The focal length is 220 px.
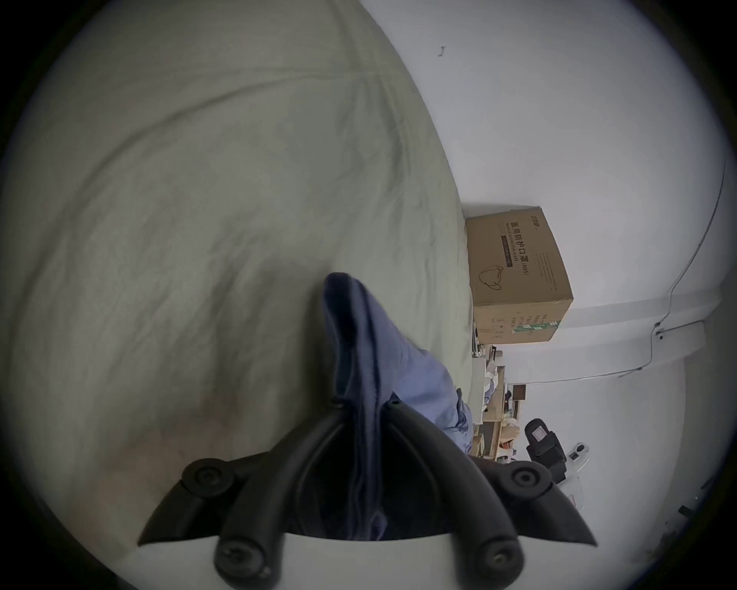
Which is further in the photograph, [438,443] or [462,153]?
[462,153]

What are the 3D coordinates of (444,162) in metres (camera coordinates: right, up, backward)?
(0.294, 0.520, -0.713)

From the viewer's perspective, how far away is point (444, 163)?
0.710 m

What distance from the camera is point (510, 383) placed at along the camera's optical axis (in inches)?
96.88

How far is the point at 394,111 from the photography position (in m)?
0.270

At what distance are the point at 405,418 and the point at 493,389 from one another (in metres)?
1.429

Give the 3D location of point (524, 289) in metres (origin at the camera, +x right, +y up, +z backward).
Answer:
(0.694, 0.030, -0.813)

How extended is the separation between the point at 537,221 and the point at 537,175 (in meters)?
0.256

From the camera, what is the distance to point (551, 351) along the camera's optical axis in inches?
91.63

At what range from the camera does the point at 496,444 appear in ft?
5.615

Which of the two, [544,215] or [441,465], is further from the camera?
[544,215]

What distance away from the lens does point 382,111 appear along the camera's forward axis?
231mm

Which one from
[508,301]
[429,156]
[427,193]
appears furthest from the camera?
[508,301]

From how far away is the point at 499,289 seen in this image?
87.9 cm

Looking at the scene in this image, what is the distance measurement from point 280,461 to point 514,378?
3.356 m

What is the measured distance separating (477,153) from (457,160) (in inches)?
4.21

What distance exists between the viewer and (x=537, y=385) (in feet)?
7.414

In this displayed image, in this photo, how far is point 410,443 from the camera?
64 mm

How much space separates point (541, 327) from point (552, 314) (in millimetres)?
155

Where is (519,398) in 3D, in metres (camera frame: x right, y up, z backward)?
(2.073, -1.401, -2.319)

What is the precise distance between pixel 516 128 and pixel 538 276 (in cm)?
69.3

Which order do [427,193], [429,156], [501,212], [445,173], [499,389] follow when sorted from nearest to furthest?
[427,193], [429,156], [445,173], [501,212], [499,389]

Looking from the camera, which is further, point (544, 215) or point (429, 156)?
point (544, 215)
